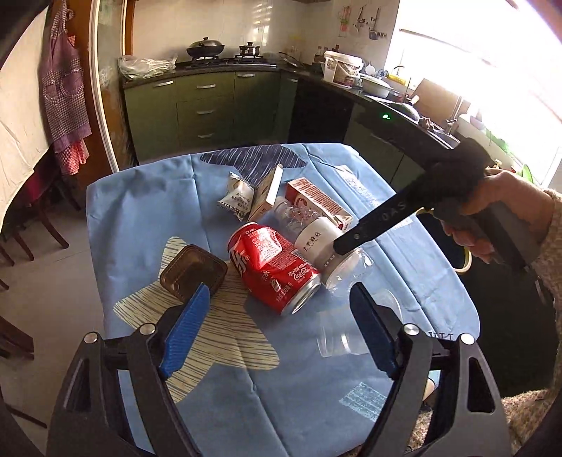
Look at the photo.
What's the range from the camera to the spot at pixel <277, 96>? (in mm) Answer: roughly 1643mm
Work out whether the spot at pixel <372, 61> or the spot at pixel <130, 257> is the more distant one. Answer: the spot at pixel <372, 61>
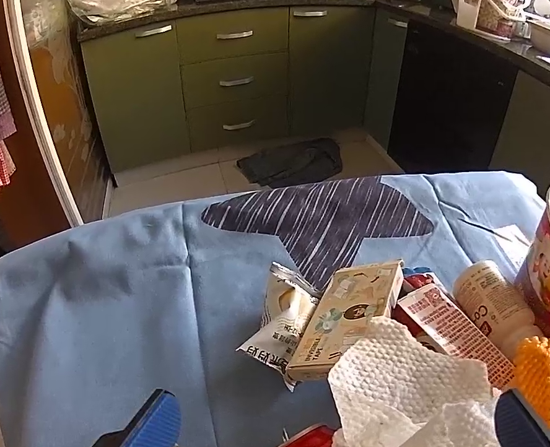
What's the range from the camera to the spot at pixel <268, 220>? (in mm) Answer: roughly 365mm
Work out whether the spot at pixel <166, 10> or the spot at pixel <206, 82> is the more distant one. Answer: the spot at pixel <206, 82>
